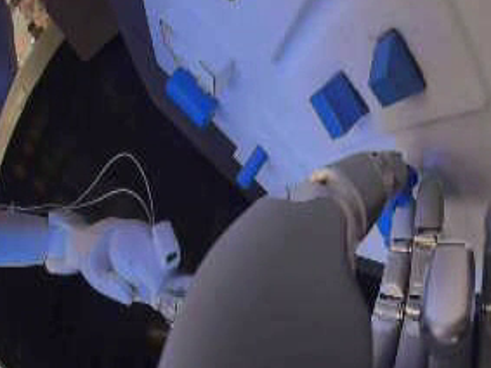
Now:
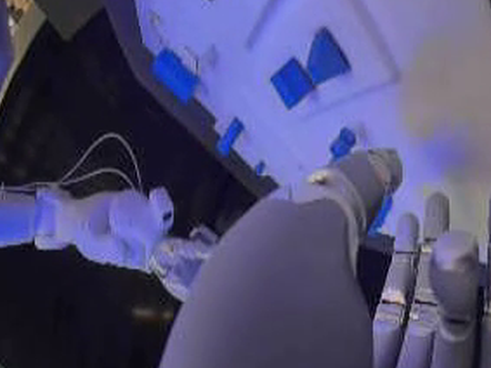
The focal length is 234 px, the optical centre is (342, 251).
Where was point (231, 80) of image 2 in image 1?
[254, 103]
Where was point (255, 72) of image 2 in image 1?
[288, 91]
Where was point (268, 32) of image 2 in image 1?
[305, 38]
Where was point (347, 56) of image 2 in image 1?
[423, 71]
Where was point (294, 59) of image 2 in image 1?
[342, 74]
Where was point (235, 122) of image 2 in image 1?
[258, 150]
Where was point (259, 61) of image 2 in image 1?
[293, 78]
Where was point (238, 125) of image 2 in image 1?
[262, 155]
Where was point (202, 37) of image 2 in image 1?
[220, 51]
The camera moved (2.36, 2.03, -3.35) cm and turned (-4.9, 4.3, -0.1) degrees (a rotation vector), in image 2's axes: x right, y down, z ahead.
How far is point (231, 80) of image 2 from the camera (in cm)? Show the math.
Same point in image 1: (254, 103)
Lens distortion: too large to triangulate
Estimated depth ≈ 20.2 cm
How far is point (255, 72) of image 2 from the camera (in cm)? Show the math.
Same point in image 1: (288, 91)
Lens distortion: too large to triangulate
Estimated depth ≈ 17.0 cm
